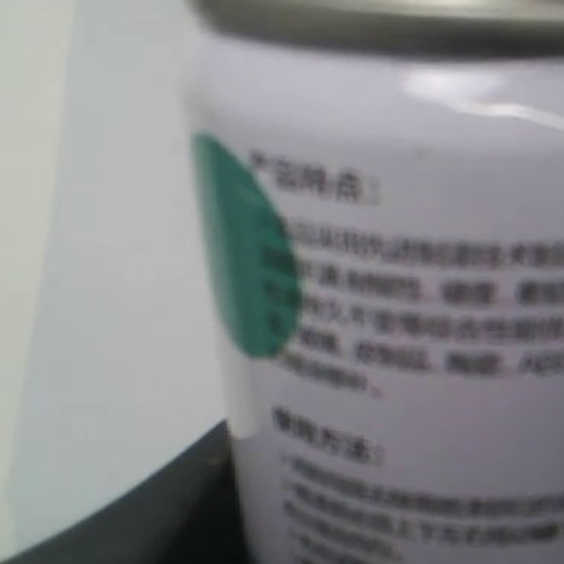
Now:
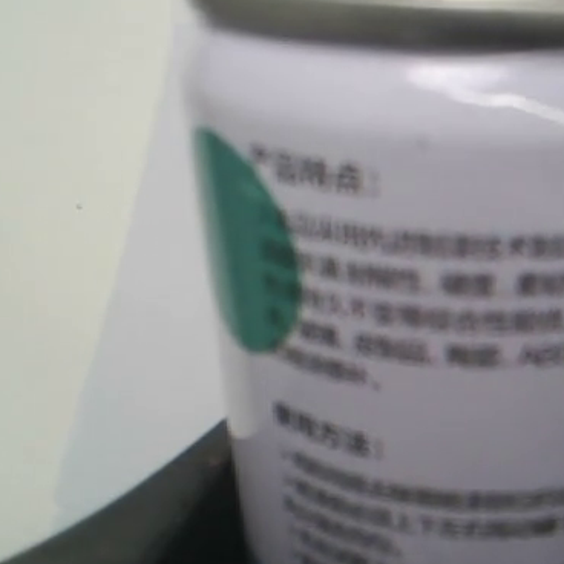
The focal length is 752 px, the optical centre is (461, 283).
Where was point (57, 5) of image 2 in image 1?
out of view
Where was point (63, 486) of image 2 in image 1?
[14, 487]
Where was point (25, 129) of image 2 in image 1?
out of view
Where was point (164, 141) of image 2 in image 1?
[70, 110]
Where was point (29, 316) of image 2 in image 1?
out of view
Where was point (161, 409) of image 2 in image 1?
[104, 399]
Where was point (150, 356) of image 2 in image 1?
[86, 343]
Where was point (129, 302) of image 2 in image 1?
[56, 288]
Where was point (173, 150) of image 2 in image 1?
[81, 119]
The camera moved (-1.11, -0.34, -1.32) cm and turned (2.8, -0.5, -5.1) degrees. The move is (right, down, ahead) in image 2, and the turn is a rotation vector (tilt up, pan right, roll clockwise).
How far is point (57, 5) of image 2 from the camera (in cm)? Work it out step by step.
In image 1: out of view, so can't triangulate
Depth by eye ≈ 20.4 cm
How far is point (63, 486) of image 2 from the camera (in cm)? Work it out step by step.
In image 1: (14, 487)
Lens distortion: too large to triangulate
Depth by eye ≈ 22.7 cm
